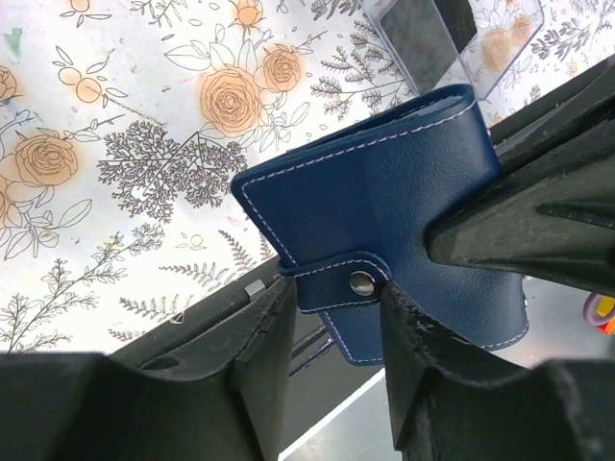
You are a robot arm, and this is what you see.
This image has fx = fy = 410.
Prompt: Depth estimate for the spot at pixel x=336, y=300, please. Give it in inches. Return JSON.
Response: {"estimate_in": 6}

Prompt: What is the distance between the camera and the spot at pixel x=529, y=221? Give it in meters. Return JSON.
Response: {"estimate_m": 0.12}

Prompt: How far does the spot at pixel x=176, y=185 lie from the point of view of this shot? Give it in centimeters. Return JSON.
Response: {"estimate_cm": 26}

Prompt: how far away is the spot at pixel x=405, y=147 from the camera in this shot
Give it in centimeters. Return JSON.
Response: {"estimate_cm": 11}

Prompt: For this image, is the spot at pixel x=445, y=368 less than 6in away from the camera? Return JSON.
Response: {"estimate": true}

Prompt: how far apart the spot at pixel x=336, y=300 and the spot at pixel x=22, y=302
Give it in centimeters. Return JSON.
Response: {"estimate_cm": 19}

